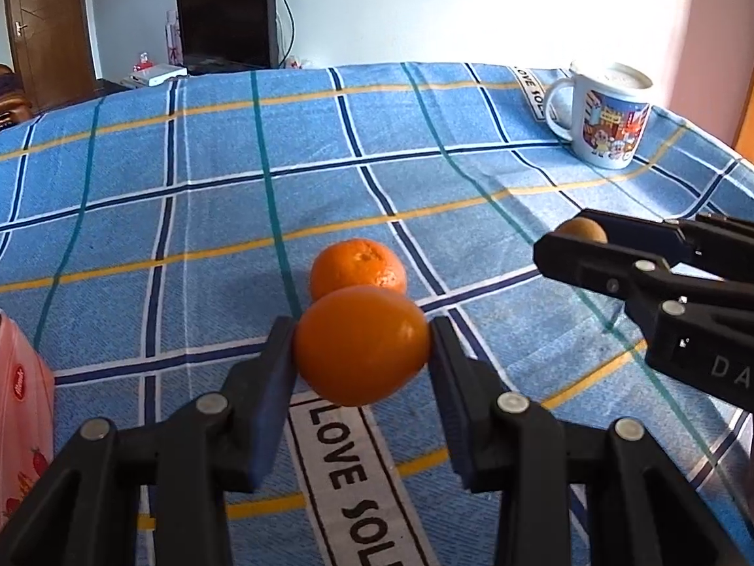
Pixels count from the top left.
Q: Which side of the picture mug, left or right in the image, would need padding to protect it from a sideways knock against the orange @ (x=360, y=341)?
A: left
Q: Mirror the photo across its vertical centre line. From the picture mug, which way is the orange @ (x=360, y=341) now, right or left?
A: right
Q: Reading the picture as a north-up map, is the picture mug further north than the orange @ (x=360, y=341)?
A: yes
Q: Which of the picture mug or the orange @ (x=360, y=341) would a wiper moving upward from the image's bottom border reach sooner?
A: the orange
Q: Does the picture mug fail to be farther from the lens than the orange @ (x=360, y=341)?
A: no
